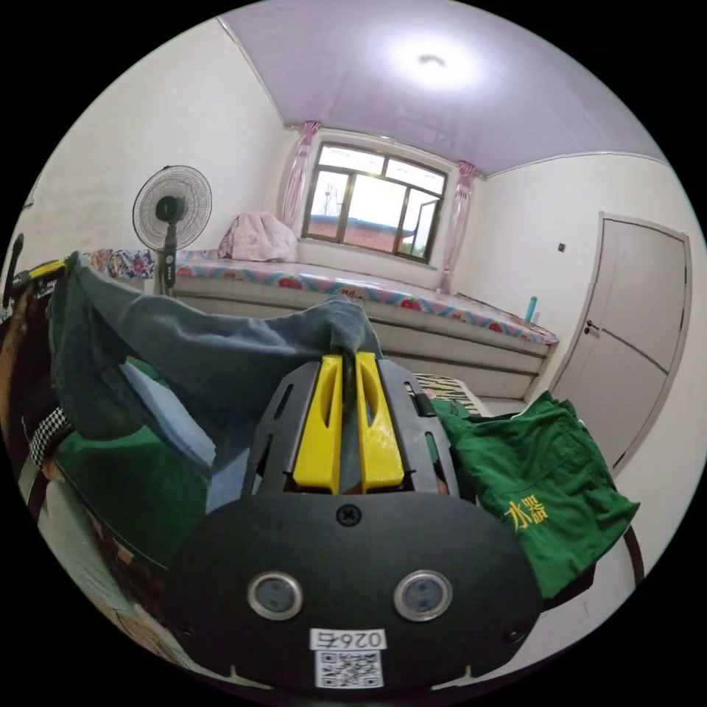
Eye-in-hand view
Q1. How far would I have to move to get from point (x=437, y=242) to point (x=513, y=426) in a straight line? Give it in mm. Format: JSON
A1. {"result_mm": 4490}

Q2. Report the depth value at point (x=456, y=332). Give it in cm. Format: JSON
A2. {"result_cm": 203.9}

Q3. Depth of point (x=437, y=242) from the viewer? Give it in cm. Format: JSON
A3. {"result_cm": 386.0}

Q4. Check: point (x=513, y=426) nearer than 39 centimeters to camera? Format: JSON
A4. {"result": false}

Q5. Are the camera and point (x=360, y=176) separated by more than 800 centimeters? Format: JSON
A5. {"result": false}

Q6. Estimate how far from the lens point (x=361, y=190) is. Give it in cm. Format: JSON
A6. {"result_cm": 329.0}

